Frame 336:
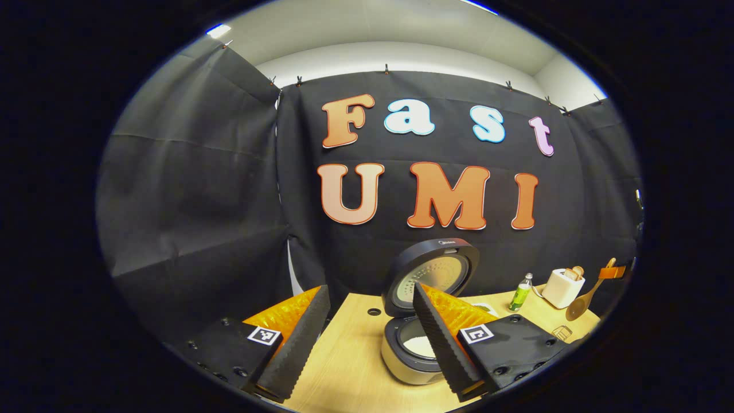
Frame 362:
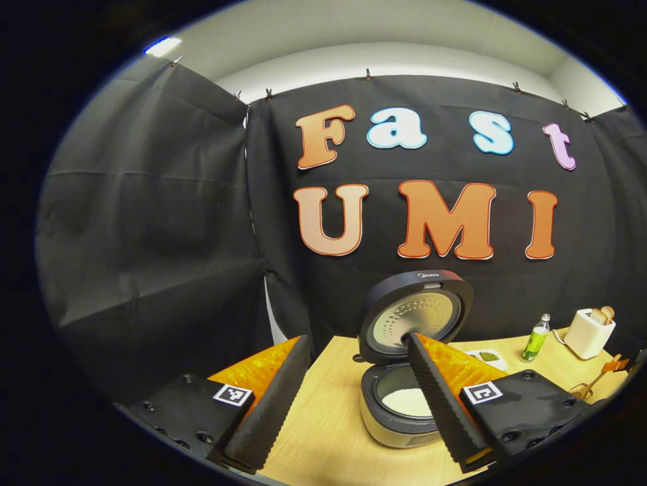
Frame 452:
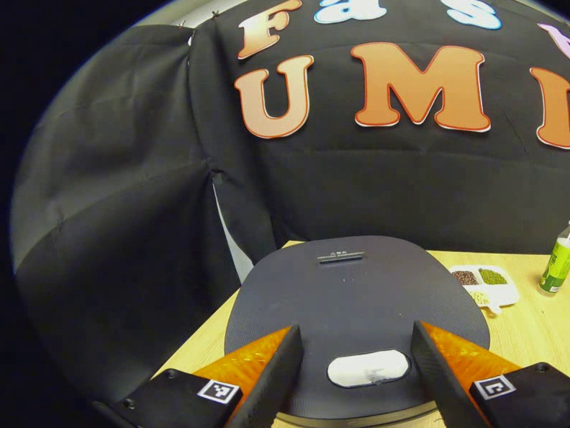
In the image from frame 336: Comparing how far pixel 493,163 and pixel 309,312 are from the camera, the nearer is pixel 309,312.
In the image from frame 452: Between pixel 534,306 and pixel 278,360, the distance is 56.2cm.
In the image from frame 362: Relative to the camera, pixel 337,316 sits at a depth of 96.4cm.
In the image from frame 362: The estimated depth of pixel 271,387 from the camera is 8.0cm.
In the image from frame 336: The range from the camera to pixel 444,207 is 73.3cm.
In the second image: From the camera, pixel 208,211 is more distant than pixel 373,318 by 43.5cm.
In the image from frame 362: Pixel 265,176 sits 99.8cm from the camera.
